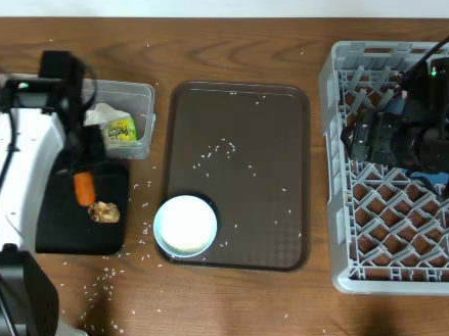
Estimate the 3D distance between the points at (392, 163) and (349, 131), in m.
0.090
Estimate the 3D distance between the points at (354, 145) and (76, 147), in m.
0.385
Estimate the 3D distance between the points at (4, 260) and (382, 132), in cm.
46.1
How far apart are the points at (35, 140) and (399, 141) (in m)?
0.432
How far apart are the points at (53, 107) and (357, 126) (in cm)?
38.2
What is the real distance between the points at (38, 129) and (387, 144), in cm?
42.5
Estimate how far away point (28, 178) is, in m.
0.485
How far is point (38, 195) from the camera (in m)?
0.507
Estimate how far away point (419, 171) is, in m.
0.609
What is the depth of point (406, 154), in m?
0.567
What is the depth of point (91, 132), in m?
0.731
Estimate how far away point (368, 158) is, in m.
0.600
